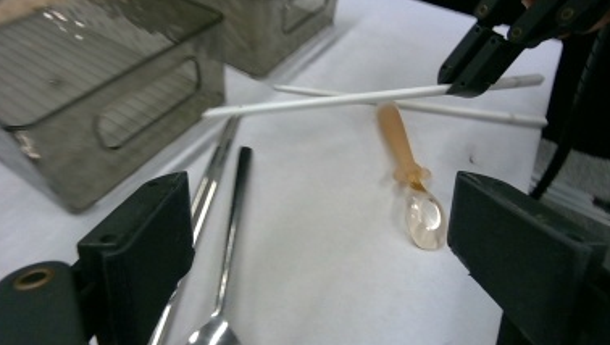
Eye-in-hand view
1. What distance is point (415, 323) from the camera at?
0.198 m.
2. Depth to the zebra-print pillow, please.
No zebra-print pillow visible.
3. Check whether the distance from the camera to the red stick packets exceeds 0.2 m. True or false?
Not visible.
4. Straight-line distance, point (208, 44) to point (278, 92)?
0.089 m.
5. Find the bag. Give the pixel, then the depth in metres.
Not visible.
